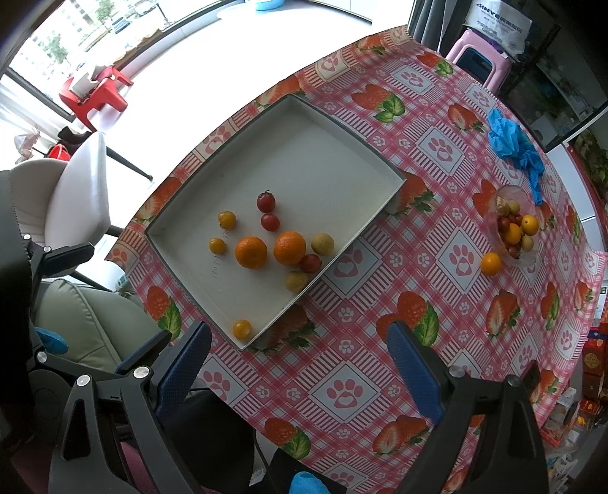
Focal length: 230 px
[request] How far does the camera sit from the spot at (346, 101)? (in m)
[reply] 0.316m
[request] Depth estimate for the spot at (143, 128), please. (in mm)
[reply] 1018mm
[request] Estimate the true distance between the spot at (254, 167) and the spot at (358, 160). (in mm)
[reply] 146mm
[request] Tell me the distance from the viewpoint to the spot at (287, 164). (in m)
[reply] 0.303m
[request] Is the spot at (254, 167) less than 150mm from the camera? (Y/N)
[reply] N
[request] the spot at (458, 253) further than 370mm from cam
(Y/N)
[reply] N
